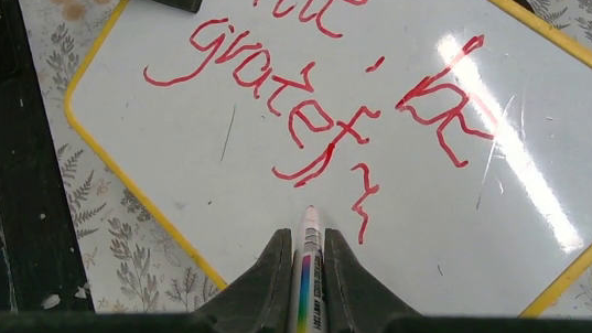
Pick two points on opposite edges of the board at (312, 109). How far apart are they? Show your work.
Physical span ≈ 28.4 cm
Opposite edges: (141, 0), (576, 277)
Span in the image = √((576 − 141)² + (277 − 0)²) = 516 px
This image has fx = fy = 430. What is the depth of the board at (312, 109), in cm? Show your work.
Depth = focal length × physical span / span in the image = 430 × 28.4 / 516 = 23.7 cm
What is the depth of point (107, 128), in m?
0.273
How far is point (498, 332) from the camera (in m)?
0.034
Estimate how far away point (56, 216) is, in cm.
44.8
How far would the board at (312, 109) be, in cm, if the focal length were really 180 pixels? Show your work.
Depth = focal length × physical span / span in the image = 180 × 28.4 / 516 = 9.9 cm
